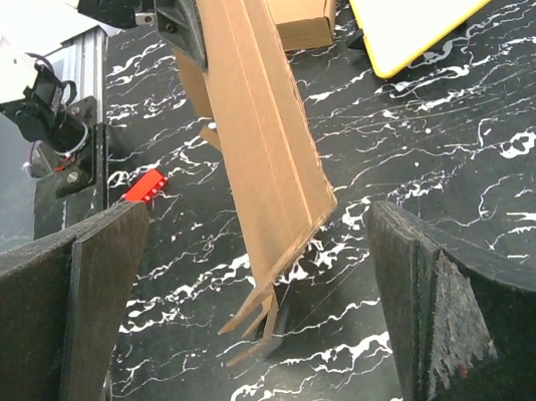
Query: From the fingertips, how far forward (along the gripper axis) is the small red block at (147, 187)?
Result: 0.246 meters in the pointing direction.
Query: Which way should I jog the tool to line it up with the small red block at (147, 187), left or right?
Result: Going by the photo, left.
